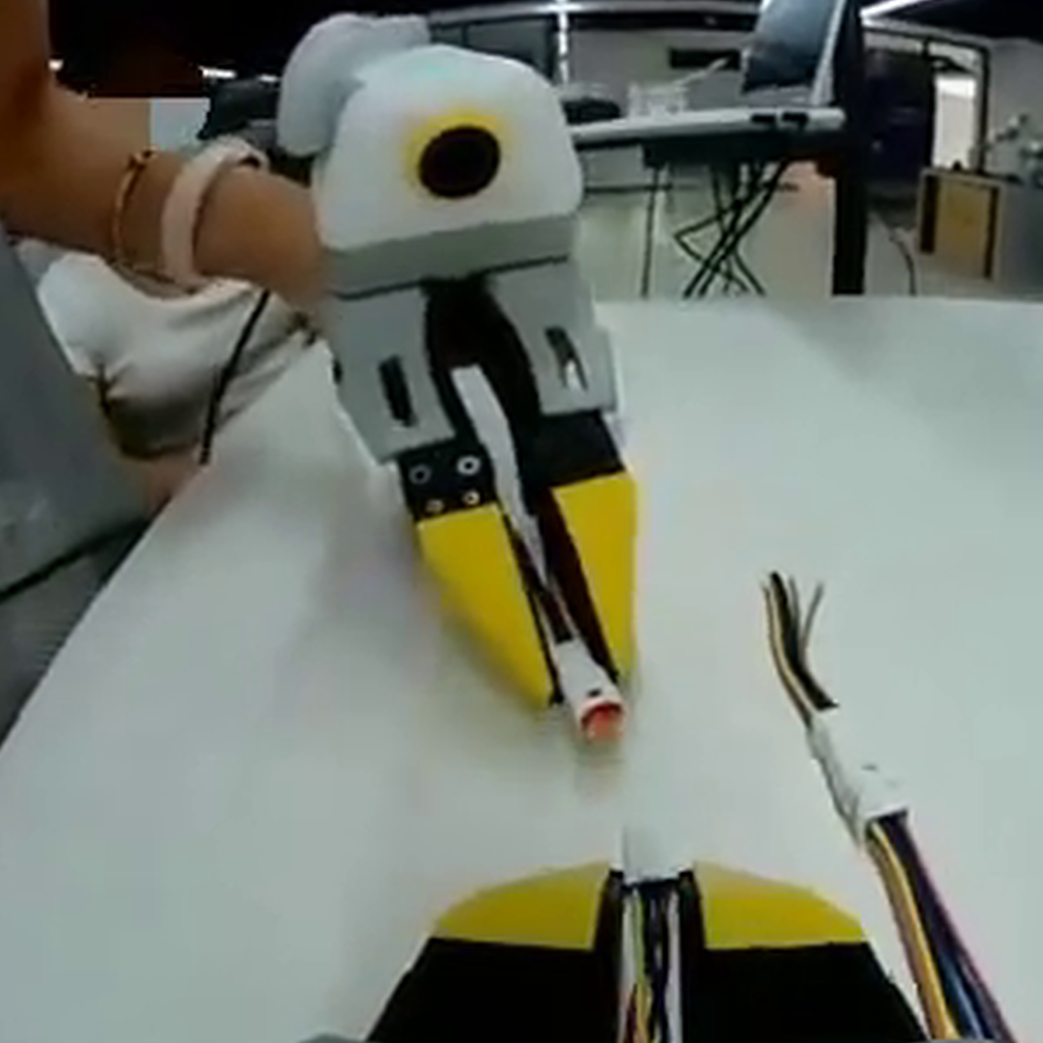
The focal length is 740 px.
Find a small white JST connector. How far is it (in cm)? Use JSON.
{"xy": [589, 694], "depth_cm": 16.0}
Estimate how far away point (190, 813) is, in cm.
14.8
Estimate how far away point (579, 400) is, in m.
0.194
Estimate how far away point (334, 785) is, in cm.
16.0
